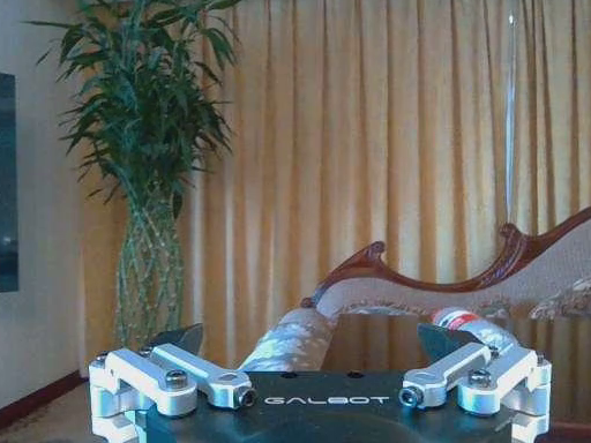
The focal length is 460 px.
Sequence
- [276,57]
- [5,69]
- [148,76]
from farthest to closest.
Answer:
1. [276,57]
2. [5,69]
3. [148,76]

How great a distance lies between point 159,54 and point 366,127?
118.4cm

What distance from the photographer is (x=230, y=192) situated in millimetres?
2667

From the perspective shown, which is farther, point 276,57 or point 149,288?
point 276,57

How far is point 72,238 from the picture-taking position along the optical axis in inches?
105.91

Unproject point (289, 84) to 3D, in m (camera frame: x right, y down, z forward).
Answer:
(-0.037, -0.788, 2.622)

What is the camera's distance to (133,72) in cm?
190.4

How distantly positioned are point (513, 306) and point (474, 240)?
0.69 meters

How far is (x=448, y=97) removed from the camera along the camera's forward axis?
249.0 centimetres

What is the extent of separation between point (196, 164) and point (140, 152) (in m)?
0.69

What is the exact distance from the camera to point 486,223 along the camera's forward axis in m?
2.44

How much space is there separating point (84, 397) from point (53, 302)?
1.848 feet

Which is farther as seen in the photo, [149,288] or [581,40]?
[581,40]

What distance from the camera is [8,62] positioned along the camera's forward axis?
2228 millimetres

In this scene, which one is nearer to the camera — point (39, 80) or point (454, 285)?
point (454, 285)

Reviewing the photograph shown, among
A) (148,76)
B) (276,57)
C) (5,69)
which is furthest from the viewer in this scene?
(276,57)

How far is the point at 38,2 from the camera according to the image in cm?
243.2

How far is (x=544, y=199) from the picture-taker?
242.7 centimetres

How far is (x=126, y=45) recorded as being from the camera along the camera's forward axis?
1943 mm

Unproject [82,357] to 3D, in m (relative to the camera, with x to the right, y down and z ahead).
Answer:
(-1.298, 0.828, 2.721)

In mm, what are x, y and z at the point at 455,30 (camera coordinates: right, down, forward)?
(874, -1046, 2492)

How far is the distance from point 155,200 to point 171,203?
0.455 ft

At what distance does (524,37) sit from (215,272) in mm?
2147
